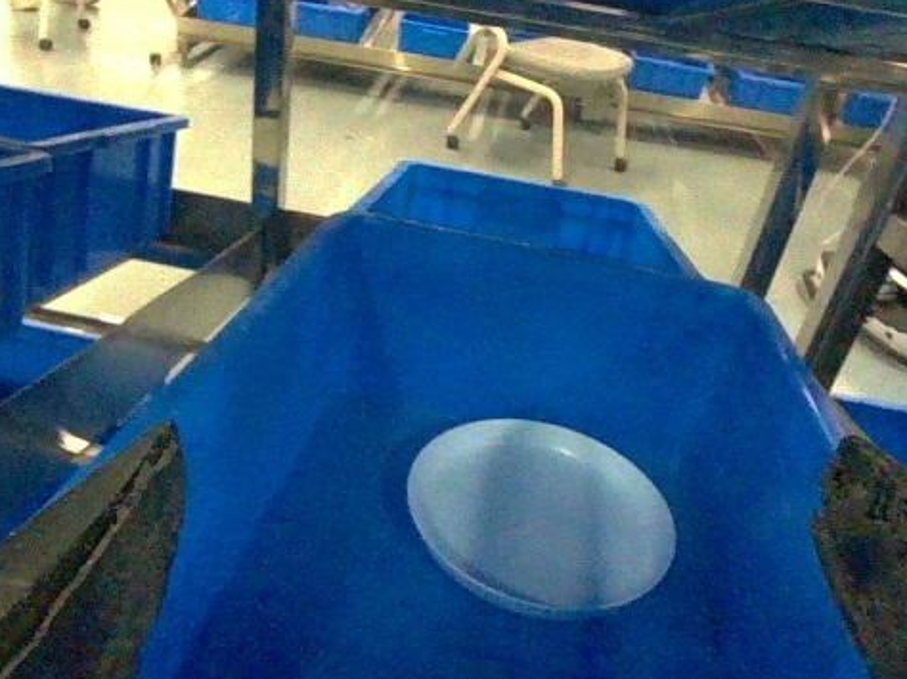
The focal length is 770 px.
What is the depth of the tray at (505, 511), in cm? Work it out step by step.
True size ~ 18.6 cm
Opposite edges: (405, 486), (675, 553)
Apparent size = sqrt((675 - 405)**2 + (553 - 486)**2) = 278 px
Distance from the camera = focal length * true size / apparent size = 770 * 18.6 / 278 = 51.5 cm
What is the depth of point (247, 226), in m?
1.08
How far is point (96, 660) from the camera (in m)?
0.08
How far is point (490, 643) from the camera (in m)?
0.45
